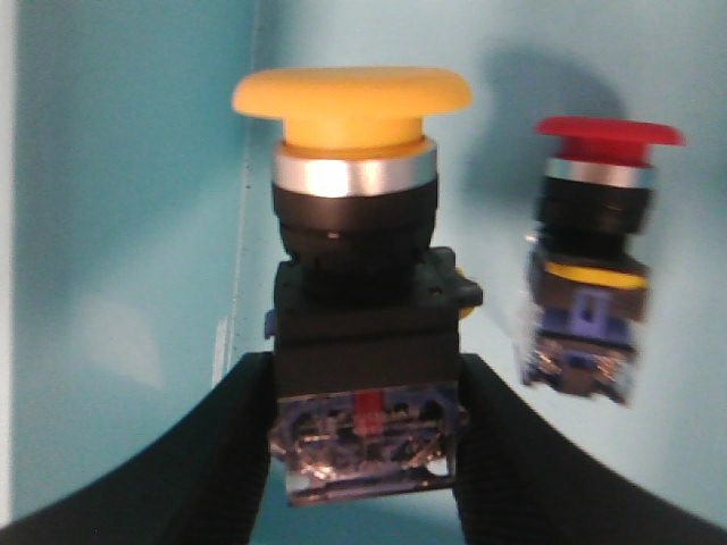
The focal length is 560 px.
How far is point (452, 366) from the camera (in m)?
0.10
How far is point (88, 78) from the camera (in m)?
0.13
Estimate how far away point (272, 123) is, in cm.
20.3
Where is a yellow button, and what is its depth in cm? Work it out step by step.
Position in the image: (352, 108)
Edge pixels: (241, 112), (458, 108)
Apparent size = √((458 − 241)² + (112 − 108)²) = 217 px
True size ≈ 3.6 cm
Distance = focal length × true size / apparent size = 560 × 3.6 / 217 = 9.3 cm
